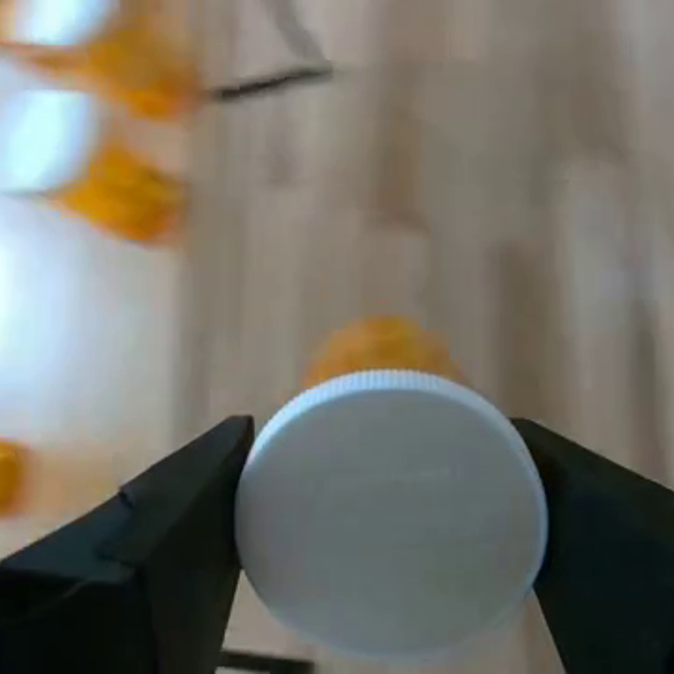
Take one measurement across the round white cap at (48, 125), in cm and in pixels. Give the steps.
Actual span ≈ 4.0 cm
Edges: (48, 90), (48, 190)
Span in pixels = 190 − 90 = 100 px
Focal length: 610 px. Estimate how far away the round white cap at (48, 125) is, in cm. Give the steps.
Depth = focal length × actual span / span in pixels = 610 × 4.0 / 100 = 24.4 cm
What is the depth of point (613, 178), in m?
0.346
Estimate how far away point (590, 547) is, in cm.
7.7
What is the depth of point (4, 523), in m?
0.398
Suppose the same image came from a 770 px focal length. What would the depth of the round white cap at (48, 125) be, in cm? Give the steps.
Depth = focal length × actual span / span in pixels = 770 × 4.0 / 100 = 30.8 cm
